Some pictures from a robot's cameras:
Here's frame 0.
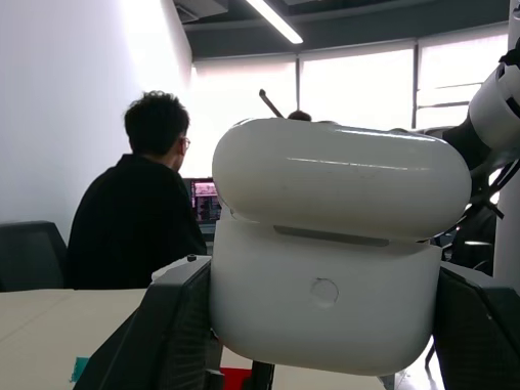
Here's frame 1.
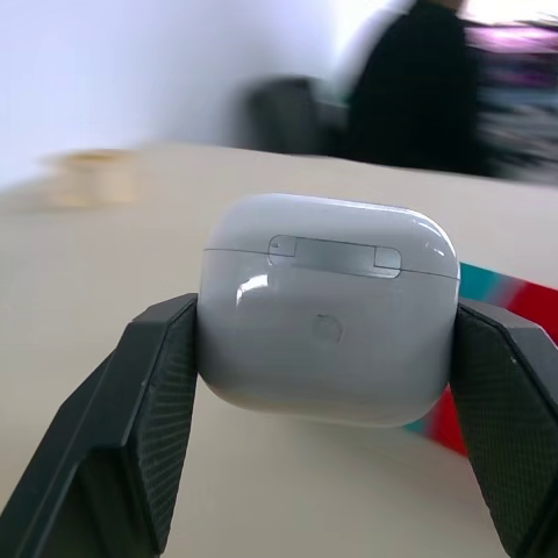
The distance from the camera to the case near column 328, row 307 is 8.9cm.
